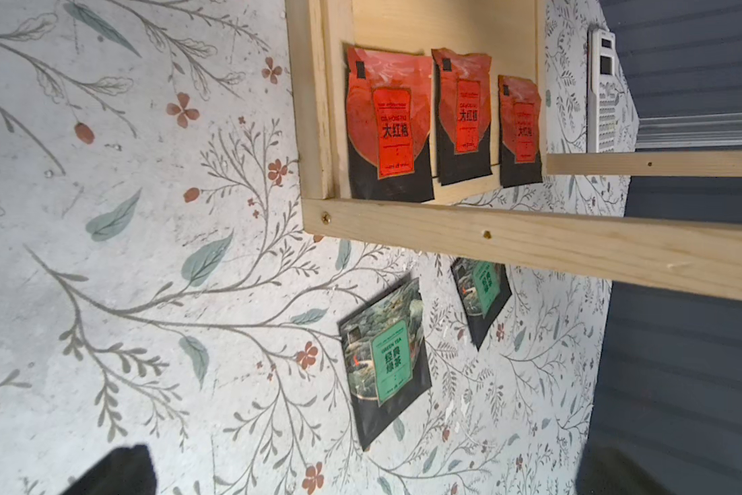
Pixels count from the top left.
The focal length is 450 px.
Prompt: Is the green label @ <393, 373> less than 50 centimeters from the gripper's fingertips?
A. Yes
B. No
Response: A

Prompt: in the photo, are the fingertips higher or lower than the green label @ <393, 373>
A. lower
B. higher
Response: A

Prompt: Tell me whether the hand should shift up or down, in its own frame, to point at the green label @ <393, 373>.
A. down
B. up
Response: A

